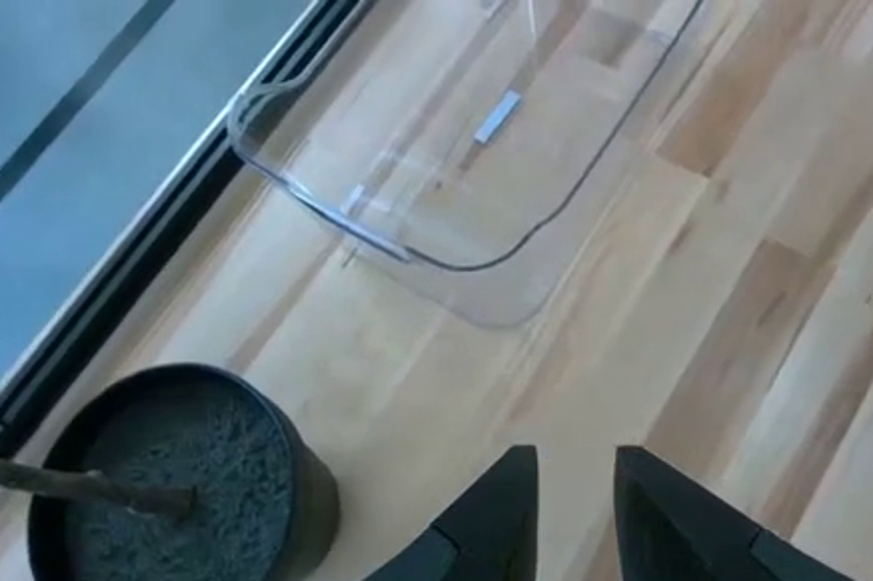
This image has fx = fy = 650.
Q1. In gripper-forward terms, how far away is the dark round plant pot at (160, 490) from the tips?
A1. 0.138 m.

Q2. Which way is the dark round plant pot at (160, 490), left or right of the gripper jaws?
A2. Left.

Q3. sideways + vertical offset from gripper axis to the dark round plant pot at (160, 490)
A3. Left by 0.163 m and down by 0.086 m.

